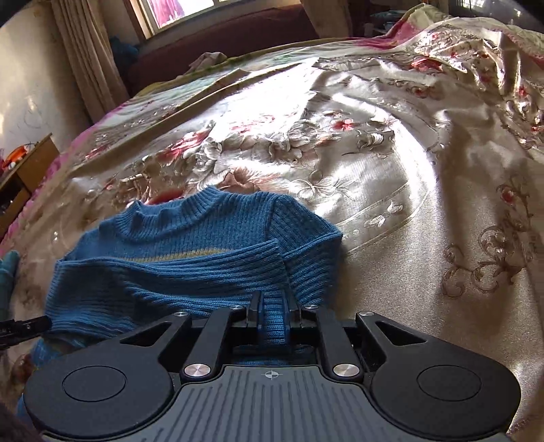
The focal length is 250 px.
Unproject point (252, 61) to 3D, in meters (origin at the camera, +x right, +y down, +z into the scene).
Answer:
(-0.079, -0.684, 0.826)

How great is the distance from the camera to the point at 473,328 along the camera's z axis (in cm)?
11.2

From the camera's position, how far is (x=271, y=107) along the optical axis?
0.409 m

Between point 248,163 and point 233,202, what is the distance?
85mm

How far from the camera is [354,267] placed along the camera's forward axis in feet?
0.586

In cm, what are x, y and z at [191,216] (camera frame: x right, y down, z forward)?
(-8.1, -1.8, 24.6)

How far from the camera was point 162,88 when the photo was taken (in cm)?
97.7

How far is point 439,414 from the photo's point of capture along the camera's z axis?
3.5 cm

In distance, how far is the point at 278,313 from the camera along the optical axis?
0.146 meters

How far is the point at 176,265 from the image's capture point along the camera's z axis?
0.196 meters

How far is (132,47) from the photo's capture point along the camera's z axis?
151.0 cm

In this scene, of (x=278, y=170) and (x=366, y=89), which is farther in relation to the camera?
(x=366, y=89)

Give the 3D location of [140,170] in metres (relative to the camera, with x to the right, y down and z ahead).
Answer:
(-0.228, -0.110, 0.384)

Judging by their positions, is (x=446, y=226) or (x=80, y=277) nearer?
(x=446, y=226)

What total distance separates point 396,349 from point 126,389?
73mm

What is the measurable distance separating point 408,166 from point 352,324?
0.193 m

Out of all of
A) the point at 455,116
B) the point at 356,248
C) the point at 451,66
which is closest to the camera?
the point at 356,248

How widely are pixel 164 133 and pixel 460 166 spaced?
1.798ft

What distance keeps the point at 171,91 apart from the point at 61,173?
525mm

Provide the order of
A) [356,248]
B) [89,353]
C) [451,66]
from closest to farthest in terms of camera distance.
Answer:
[89,353], [356,248], [451,66]

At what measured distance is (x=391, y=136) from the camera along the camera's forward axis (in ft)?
0.840

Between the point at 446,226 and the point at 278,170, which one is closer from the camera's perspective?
the point at 446,226

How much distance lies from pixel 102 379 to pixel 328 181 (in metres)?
0.241
